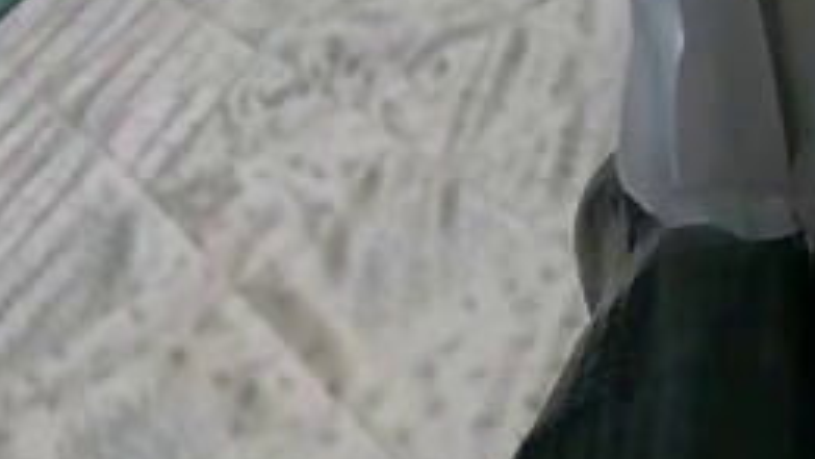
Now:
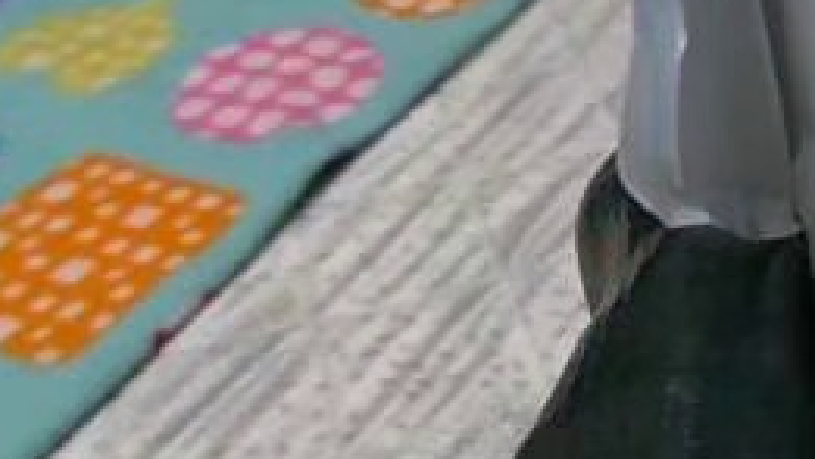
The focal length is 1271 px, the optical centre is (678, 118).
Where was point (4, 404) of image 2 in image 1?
out of view
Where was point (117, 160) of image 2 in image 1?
out of view
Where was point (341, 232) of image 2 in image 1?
out of view
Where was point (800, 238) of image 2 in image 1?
on the gripper
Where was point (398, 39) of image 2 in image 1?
out of view
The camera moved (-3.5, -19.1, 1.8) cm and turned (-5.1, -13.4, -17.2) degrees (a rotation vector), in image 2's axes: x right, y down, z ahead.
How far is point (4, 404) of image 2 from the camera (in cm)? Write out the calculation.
Same point in image 1: out of view, so can't triangulate
Depth ~ 57.7 cm
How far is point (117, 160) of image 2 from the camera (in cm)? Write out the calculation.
Same point in image 1: out of view, so can't triangulate
Depth ~ 72.7 cm
